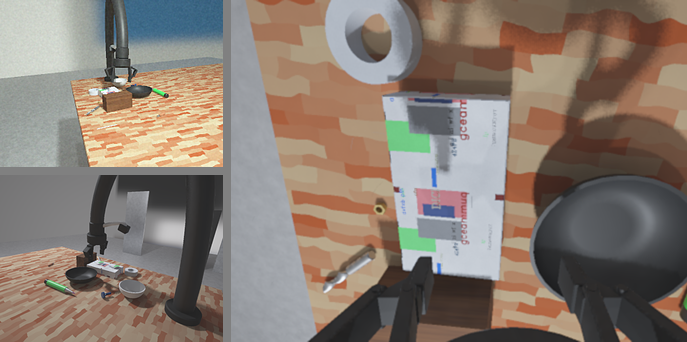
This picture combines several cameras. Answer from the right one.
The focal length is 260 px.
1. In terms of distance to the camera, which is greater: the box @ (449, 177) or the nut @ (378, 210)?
the nut
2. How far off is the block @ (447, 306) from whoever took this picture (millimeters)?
218 millimeters
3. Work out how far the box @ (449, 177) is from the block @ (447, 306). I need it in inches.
4.5 inches
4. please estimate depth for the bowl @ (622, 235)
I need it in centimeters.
20.2 centimeters
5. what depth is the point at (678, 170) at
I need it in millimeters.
177 millimeters
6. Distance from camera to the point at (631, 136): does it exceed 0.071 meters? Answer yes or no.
yes
